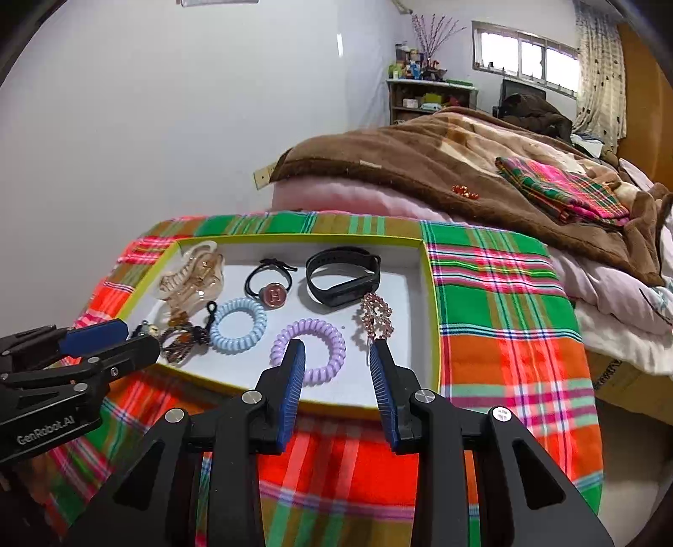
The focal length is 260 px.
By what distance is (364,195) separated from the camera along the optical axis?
16.31 inches

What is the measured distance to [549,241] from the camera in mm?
319

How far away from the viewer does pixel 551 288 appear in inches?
8.03

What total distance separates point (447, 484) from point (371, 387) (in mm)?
123

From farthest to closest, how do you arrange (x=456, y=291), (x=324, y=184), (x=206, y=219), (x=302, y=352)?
1. (x=324, y=184)
2. (x=206, y=219)
3. (x=456, y=291)
4. (x=302, y=352)

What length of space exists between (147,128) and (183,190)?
0.990 feet

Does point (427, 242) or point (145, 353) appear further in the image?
point (427, 242)

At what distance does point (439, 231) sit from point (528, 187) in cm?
38.2

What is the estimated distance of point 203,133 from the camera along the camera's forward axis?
81.6 cm

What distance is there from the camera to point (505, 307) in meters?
0.198

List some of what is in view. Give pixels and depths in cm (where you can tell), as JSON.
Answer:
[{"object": "folded plaid cloth", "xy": [566, 189]}, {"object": "purple coil tie", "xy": [310, 349]}, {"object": "beaded band", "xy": [183, 341]}, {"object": "black wristband", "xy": [342, 277]}, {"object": "rhinestone clip", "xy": [378, 313], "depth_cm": 20.6}, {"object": "blue coil tie", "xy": [238, 324]}]

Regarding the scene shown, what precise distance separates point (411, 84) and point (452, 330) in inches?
92.85

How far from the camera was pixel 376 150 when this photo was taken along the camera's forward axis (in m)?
0.468

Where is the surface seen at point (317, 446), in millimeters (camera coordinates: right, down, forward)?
(-11, 106, 134)

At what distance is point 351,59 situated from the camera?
4.287ft

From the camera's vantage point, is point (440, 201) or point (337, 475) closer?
point (337, 475)

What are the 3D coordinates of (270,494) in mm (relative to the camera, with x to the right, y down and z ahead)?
(-40, 131, 110)

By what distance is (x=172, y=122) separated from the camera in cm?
68.7
